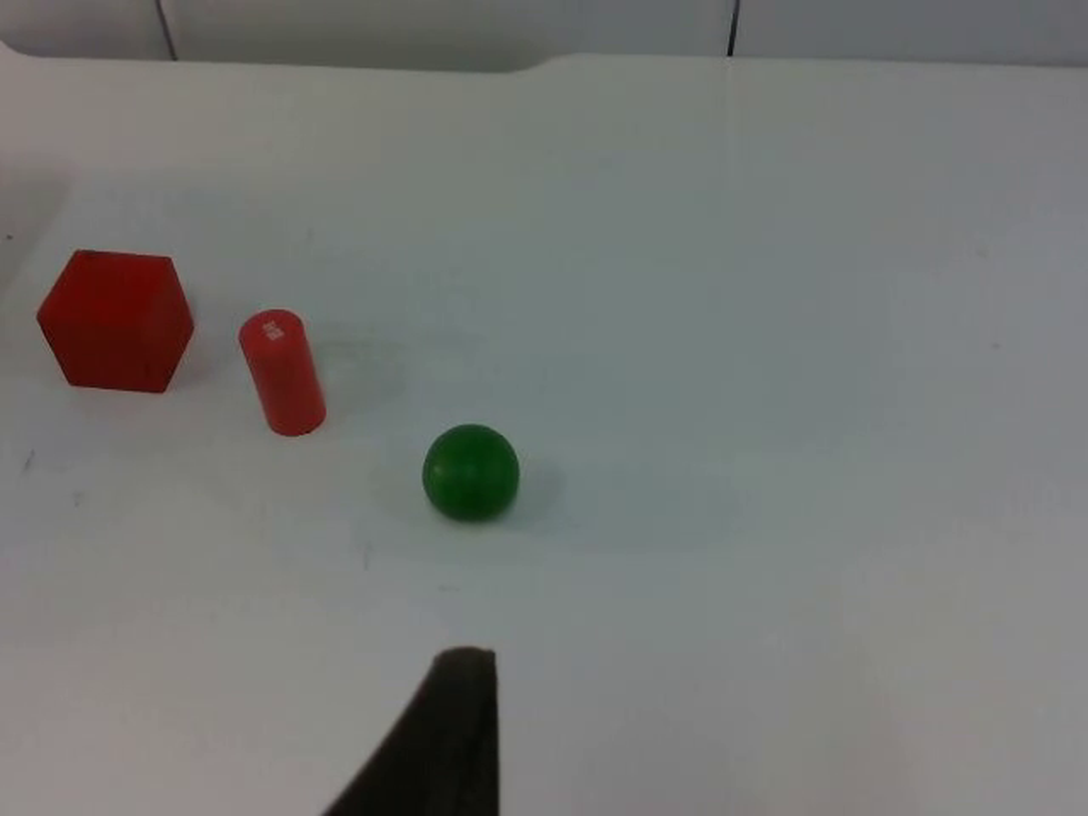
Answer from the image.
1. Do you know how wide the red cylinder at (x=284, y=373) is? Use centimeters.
2.8 cm or so.
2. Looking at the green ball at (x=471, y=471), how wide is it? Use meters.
Best guess: 0.043 m.
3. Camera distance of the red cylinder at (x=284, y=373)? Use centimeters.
I'd estimate 47.1 cm.
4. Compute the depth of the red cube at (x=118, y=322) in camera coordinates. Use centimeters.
The depth is 48.8 cm.
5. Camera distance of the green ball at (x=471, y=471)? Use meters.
I'd estimate 0.447 m.
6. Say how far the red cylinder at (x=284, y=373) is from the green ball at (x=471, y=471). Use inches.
Estimated: 3.9 in.
